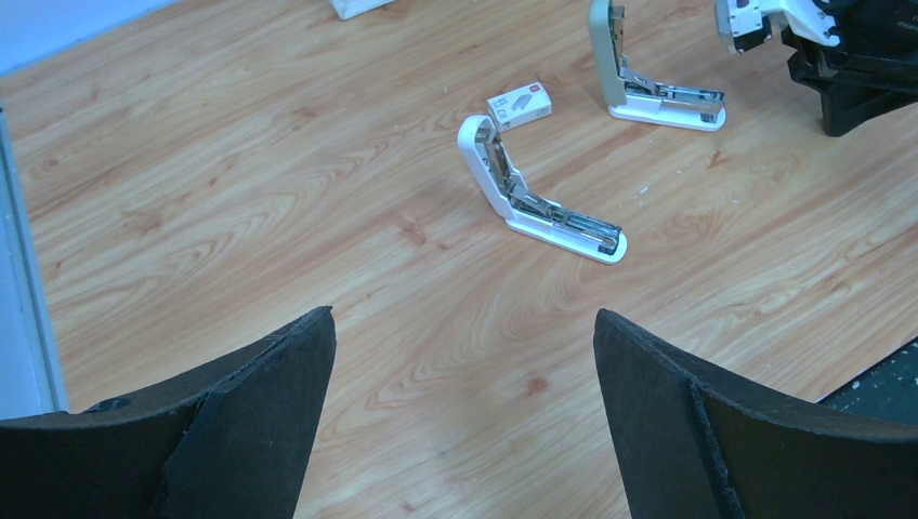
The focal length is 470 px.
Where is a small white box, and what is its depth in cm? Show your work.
Location: (517, 107)
Opposite edges: (514, 90), (526, 123)
Size in pixels = √((526 − 514)² + (123 − 90)²) = 35 px
Physical size ≈ 3.3 cm
Depth = focal length × physical size / size in pixels = 470 × 3.3 / 35 = 44.3 cm
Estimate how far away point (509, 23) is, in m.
0.500
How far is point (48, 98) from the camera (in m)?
0.511
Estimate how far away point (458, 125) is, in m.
0.457
